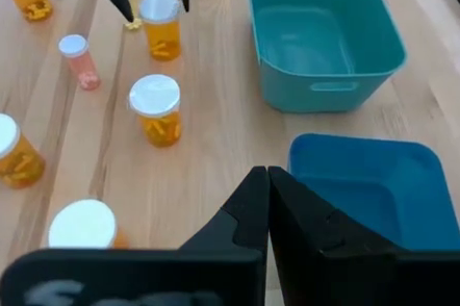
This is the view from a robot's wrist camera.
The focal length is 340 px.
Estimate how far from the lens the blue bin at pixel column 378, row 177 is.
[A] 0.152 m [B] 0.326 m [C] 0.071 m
[B]
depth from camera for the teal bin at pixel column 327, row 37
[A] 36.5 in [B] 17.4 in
[B]
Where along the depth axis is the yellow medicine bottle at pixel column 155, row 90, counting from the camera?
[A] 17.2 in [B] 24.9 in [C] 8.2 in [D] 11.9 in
[D]
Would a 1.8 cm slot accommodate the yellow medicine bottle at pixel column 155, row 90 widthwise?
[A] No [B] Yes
[A]
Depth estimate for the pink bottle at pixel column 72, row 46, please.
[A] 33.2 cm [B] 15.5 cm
[A]
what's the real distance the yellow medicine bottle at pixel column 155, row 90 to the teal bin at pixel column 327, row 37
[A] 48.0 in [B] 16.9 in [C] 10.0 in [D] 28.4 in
[C]
